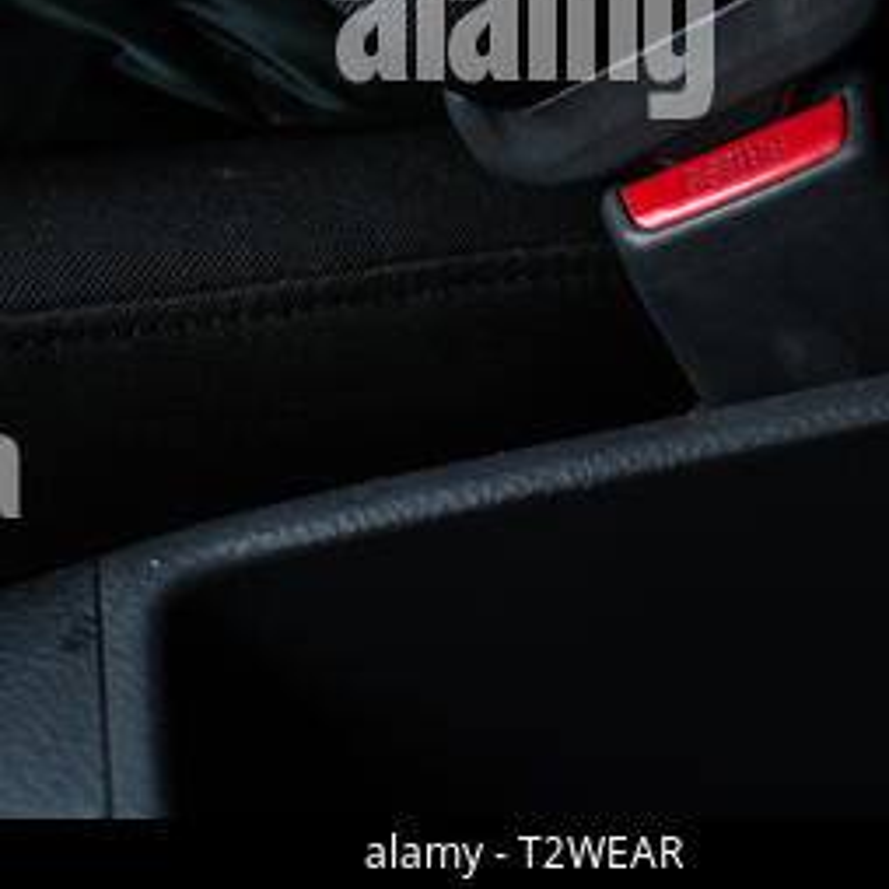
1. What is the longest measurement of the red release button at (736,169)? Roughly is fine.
The real-world length of the red release button at (736,169) comes to approximately 3 cm.
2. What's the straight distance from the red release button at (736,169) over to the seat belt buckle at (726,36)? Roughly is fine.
The vector from the red release button at (736,169) to the seat belt buckle at (726,36) has a length of 2 cm.
